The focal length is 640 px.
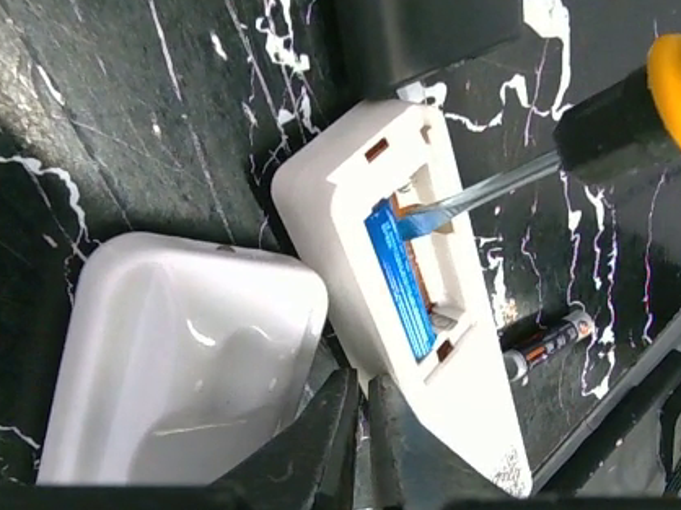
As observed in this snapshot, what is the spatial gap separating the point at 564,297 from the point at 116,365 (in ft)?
0.545

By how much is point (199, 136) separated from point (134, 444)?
5.7 centimetres

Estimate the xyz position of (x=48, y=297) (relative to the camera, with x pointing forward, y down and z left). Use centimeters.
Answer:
(11.3, 0.8, 5.1)

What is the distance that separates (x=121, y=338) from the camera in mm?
106

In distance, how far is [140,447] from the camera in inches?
4.42

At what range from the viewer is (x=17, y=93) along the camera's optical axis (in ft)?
0.333

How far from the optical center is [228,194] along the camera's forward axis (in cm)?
12.9

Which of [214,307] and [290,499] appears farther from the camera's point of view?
[214,307]

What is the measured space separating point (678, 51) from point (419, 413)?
0.069m

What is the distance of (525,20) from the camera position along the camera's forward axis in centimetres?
16.7

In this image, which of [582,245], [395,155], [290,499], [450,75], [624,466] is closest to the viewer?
[290,499]

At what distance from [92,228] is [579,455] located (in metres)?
0.266

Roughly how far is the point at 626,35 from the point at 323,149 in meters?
0.126

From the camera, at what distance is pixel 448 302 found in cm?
15.9

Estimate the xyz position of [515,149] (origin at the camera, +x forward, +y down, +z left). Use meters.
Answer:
(0.181, -0.030, -0.050)

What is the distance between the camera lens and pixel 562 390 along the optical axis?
0.805ft

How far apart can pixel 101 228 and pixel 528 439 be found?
18.6 centimetres

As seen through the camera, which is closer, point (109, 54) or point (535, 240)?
point (109, 54)

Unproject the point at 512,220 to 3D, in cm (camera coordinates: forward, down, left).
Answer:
(19.0, -1.0, -5.2)

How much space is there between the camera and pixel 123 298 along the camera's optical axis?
0.105 meters

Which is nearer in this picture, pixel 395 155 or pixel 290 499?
pixel 290 499

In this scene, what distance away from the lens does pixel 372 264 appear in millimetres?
125

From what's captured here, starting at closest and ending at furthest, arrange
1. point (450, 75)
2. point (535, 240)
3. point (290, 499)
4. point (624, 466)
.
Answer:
point (290, 499) → point (450, 75) → point (535, 240) → point (624, 466)
